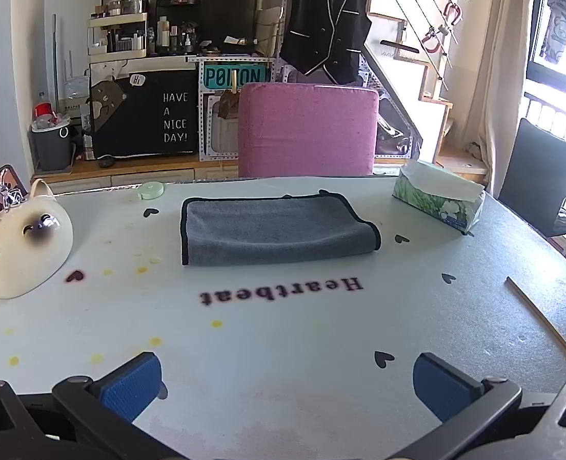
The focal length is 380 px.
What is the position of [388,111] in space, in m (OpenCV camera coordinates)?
(0.647, -0.741, 2.229)

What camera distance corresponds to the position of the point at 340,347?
1.371 ft

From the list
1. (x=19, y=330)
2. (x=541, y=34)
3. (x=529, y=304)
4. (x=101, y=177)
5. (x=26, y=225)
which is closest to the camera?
(x=19, y=330)

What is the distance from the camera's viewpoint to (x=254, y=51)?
6.934ft

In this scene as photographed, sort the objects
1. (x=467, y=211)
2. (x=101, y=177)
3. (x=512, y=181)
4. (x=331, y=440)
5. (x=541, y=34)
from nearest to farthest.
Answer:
(x=331, y=440)
(x=467, y=211)
(x=512, y=181)
(x=101, y=177)
(x=541, y=34)

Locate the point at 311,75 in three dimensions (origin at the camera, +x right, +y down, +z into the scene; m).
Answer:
(0.154, -0.845, 1.967)

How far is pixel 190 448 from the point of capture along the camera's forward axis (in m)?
0.294

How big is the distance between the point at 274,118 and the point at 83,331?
5.218 ft

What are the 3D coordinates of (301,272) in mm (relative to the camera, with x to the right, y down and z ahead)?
(26, 59, 531)

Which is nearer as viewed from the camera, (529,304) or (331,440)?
(331,440)

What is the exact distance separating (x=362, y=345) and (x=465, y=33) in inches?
116.97

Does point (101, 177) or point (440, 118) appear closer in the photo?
point (101, 177)

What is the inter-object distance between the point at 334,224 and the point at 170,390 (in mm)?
381

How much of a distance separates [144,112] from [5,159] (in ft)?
2.835

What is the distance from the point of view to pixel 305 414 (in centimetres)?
33.9

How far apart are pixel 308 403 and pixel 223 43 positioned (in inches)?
85.92

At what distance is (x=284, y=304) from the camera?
1.548 ft

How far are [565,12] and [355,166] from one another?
155.3 centimetres

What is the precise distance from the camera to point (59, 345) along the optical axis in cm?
37.3

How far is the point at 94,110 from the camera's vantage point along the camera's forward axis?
1.863 m

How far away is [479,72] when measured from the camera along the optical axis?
2.646 meters

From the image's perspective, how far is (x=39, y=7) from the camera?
1.654 metres
